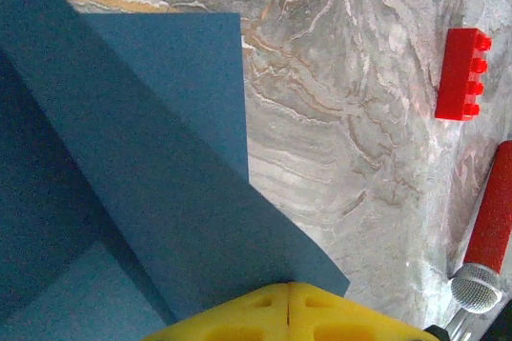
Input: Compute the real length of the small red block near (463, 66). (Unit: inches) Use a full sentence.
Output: The longest measurement of the small red block near (463, 66) is around 2.4 inches.
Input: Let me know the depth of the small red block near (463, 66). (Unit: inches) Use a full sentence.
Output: The distance from the camera to the small red block near (463, 66) is 10.2 inches.
